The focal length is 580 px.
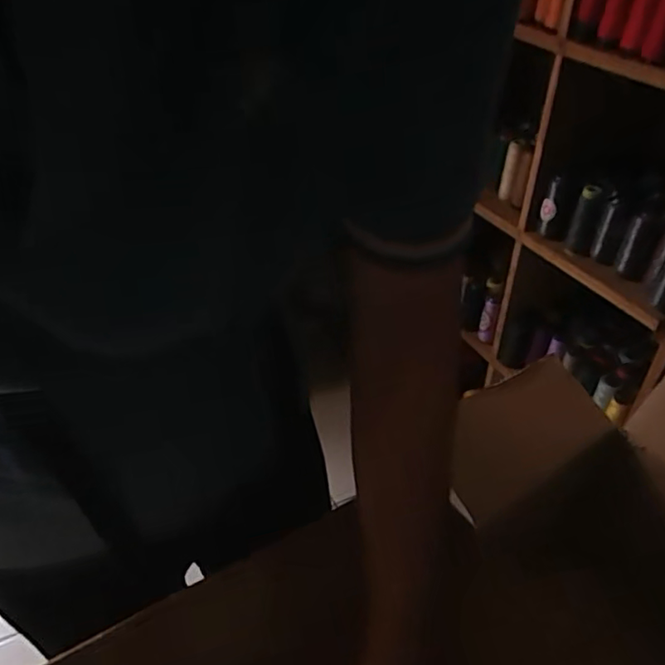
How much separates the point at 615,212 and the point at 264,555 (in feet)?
2.64

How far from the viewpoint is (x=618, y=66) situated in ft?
2.66

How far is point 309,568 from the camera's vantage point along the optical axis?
0.43 metres

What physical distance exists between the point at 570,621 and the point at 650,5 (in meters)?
0.79

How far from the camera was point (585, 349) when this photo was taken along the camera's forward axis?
1114 millimetres

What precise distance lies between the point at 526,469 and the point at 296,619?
0.39m

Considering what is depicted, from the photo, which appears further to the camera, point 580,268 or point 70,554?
point 580,268

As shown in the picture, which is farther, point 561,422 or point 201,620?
point 561,422

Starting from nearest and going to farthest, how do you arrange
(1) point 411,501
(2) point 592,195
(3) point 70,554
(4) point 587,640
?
(1) point 411,501 < (3) point 70,554 < (4) point 587,640 < (2) point 592,195

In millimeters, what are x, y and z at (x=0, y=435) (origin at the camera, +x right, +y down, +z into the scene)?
(-193, 61, 352)

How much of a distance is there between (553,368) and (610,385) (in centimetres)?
39.1

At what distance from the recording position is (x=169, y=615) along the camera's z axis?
1.384 ft

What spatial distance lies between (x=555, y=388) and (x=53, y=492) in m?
0.56

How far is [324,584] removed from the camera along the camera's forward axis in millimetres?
439

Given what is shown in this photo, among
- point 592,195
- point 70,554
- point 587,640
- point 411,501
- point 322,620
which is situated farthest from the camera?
point 592,195

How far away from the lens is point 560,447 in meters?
0.69

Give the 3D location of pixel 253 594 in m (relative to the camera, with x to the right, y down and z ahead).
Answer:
(-0.060, 0.201, 0.436)

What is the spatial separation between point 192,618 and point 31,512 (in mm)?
138

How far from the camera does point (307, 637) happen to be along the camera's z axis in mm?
462

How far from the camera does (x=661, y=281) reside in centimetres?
86.1

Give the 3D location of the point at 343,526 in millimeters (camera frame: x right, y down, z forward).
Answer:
(9, 145, 422)

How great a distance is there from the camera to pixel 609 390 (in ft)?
3.30

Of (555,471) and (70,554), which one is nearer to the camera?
(70,554)
